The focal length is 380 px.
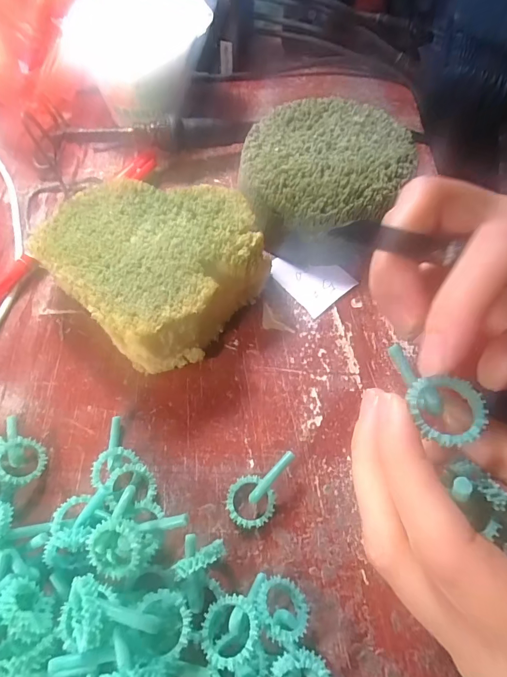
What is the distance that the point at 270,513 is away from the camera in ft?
0.53

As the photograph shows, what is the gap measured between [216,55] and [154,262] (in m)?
0.24

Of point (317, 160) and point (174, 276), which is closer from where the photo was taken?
point (174, 276)

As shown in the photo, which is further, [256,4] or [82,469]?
[256,4]

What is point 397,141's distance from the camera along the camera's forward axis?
222mm

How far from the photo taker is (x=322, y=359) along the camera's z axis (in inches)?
8.02

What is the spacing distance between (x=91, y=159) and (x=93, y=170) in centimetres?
1.3

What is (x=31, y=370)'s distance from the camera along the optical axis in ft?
0.66

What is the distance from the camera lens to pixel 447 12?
17.82 inches

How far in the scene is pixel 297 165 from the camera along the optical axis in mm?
211

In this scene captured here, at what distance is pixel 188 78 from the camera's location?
270 millimetres

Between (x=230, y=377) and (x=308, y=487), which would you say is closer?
(x=308, y=487)

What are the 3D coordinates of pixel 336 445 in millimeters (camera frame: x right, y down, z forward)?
(40, 51, 180)

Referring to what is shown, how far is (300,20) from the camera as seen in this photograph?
1.038 feet

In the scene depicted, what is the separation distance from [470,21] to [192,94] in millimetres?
395

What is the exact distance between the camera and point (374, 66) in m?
0.33

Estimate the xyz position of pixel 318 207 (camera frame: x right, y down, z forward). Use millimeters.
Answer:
(35, -71, 205)

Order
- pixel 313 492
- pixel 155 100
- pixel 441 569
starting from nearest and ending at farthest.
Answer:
pixel 441 569 < pixel 313 492 < pixel 155 100

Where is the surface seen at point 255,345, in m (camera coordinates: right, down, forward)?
(0.001, 0.004, 0.208)

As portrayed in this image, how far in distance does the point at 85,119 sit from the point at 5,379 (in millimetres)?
231

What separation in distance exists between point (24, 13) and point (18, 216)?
0.619 feet

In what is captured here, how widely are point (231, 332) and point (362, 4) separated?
0.44m

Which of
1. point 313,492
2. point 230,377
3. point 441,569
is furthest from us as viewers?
point 230,377
